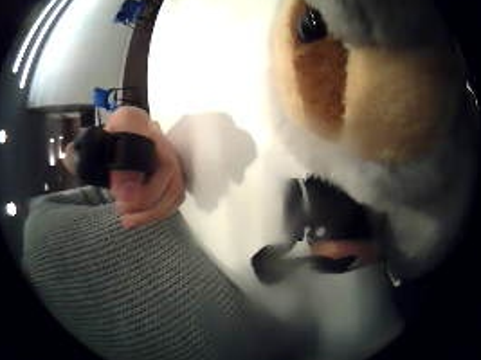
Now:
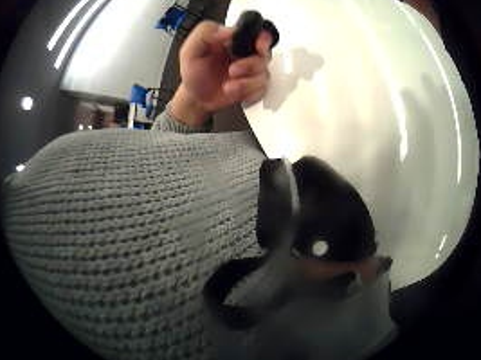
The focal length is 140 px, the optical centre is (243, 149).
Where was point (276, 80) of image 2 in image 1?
[202, 175]
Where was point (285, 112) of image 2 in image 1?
[217, 222]
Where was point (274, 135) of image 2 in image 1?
[211, 239]
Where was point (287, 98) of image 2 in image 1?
[217, 207]
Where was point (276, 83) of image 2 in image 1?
[202, 180]
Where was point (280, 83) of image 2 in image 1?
[206, 183]
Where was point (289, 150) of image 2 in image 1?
[227, 257]
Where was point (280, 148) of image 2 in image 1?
[219, 251]
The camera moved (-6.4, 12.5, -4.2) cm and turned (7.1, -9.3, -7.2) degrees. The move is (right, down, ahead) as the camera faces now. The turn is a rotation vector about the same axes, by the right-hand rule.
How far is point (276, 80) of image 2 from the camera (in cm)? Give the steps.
Same point in image 1: (202, 175)
Lens distortion: too large to triangulate
Estimated depth ≈ 16.7 cm
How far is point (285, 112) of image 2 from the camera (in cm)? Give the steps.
Same point in image 1: (217, 222)
Lens distortion: too large to triangulate
Estimated depth ≈ 15.8 cm
